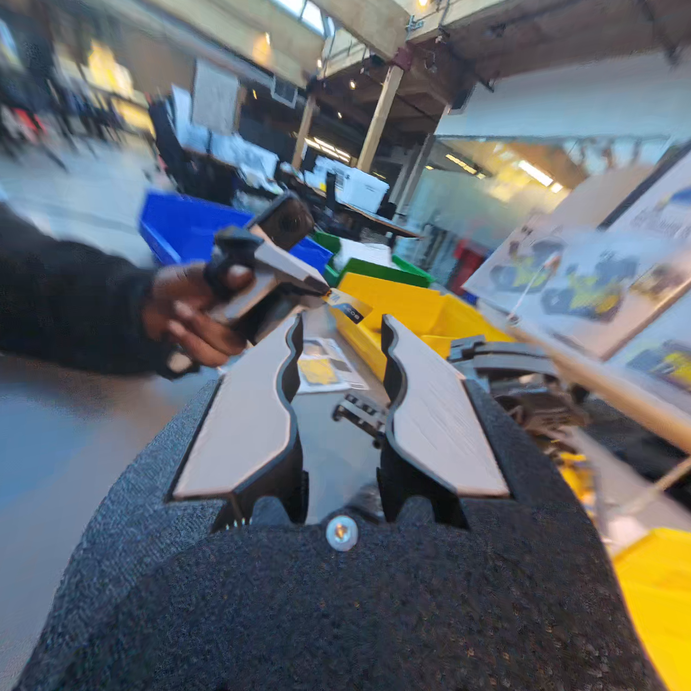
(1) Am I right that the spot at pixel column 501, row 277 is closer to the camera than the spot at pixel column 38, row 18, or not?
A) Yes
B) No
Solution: A)
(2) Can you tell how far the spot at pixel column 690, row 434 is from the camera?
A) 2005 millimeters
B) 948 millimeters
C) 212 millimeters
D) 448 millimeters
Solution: C)
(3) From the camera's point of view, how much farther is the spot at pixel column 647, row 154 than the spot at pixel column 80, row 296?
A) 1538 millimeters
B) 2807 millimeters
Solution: B)
